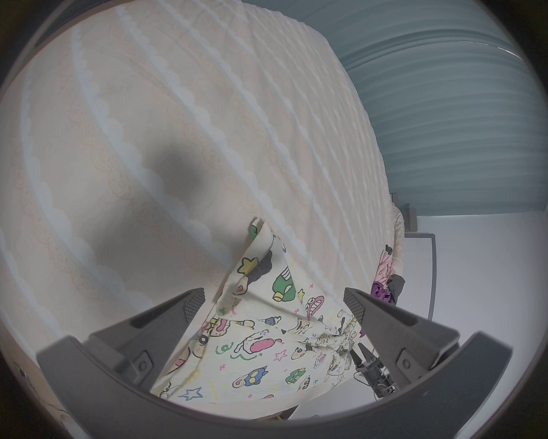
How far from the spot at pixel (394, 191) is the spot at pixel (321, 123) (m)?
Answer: 1.736 meters
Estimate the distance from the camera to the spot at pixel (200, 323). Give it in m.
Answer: 0.113 meters
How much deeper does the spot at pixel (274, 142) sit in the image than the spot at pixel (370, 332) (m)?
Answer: 0.126 meters
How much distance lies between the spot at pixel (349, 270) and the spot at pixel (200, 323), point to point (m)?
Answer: 0.358 meters
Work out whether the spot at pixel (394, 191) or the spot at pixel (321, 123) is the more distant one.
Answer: the spot at pixel (394, 191)
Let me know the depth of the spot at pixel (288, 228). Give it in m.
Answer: 0.197 meters
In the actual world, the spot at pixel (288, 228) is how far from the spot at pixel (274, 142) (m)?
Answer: 0.118 meters
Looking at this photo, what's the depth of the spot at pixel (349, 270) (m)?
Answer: 0.349 meters
